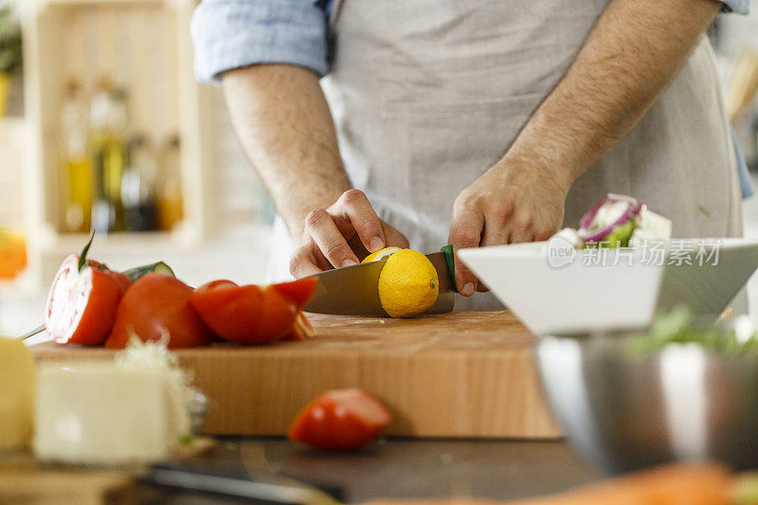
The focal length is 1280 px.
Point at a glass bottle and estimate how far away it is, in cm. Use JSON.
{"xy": [107, 156], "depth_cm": 253.7}
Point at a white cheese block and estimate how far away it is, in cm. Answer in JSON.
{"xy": [106, 415], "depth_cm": 71.4}
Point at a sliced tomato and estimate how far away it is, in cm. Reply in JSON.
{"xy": [158, 315], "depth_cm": 93.9}
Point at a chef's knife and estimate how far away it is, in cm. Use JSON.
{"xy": [366, 291], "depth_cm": 120.6}
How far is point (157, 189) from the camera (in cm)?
256.3
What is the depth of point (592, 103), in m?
1.341
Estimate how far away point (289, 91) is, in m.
1.532
